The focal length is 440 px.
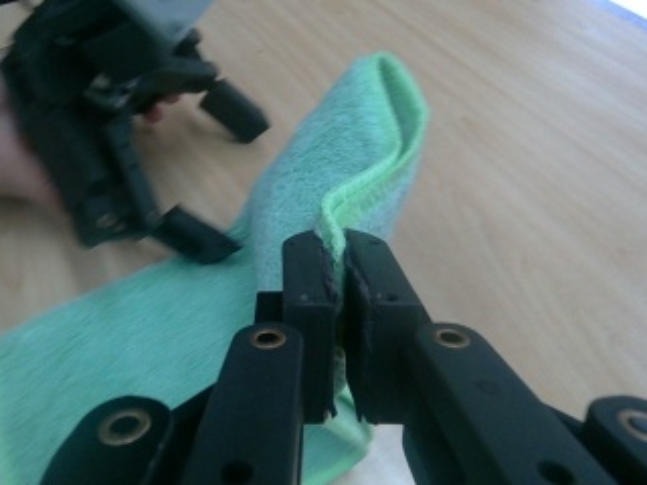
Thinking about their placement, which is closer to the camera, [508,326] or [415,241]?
[508,326]

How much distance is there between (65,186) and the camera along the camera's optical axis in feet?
0.579

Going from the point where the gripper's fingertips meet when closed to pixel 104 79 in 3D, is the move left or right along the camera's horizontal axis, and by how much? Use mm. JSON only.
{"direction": "left", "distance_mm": 91}

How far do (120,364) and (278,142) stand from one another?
0.163 m

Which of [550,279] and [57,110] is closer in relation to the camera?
[57,110]

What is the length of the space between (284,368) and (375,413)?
0.025m

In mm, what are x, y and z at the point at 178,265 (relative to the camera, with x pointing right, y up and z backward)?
(-75, -12, -223)

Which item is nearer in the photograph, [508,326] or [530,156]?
[508,326]

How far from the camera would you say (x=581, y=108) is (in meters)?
0.322

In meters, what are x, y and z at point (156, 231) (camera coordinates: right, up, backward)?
(-0.077, 0.005, -0.199)

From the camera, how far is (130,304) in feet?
0.693

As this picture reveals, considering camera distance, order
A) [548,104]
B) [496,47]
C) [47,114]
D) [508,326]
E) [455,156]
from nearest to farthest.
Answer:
[47,114] → [508,326] → [455,156] → [548,104] → [496,47]

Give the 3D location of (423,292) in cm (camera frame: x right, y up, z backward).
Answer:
(5.0, -2.5, -22.7)

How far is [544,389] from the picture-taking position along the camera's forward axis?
204 millimetres

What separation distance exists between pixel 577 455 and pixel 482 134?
278 mm

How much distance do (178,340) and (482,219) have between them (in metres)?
0.178

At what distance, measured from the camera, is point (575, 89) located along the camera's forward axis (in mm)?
335

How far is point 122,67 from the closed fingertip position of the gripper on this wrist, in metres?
0.124

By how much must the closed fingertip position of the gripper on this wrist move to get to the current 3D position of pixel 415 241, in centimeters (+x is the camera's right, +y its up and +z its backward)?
(4.9, 0.7, -13.2)

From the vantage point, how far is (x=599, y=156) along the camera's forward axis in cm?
29.4

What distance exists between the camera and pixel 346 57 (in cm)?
34.3

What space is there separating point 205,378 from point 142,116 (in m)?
0.157

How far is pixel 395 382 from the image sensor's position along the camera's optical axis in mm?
79

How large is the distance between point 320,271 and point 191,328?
0.444ft

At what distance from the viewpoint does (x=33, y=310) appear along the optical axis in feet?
0.679

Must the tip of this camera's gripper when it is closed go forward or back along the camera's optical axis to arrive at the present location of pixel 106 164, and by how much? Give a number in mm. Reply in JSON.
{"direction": "forward", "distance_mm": 66}

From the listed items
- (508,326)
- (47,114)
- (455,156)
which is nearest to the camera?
(47,114)
